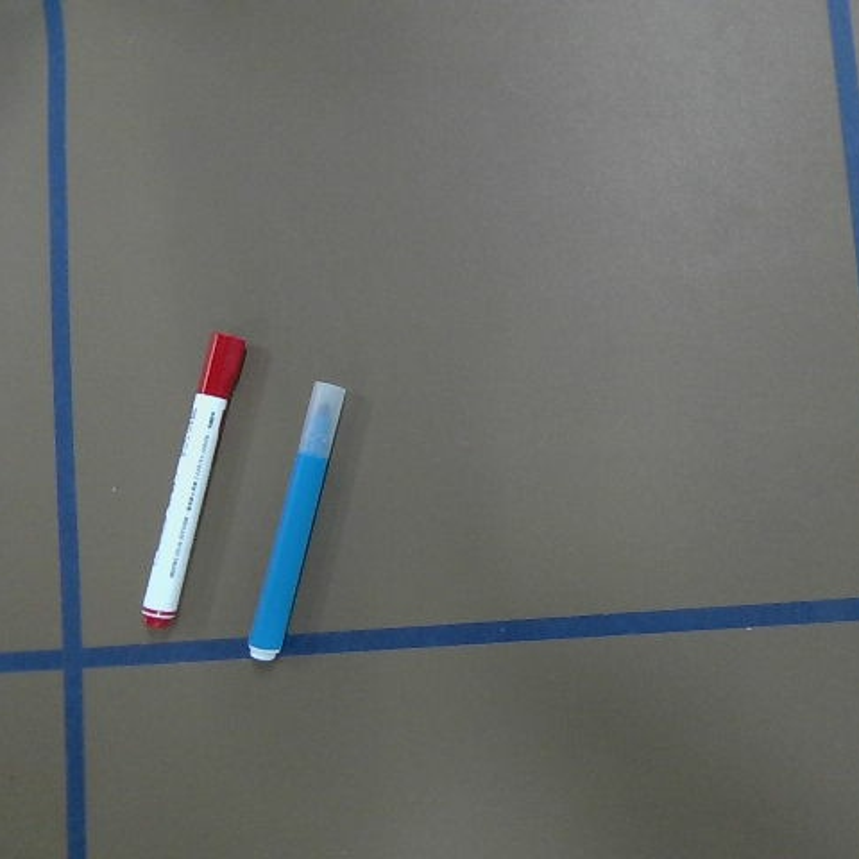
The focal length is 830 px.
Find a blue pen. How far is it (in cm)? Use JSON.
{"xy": [281, 580], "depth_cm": 38.8}
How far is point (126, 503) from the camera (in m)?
0.413
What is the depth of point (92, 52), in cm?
43.9
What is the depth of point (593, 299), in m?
0.395
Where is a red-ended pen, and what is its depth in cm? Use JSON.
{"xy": [226, 349], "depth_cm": 40.2}
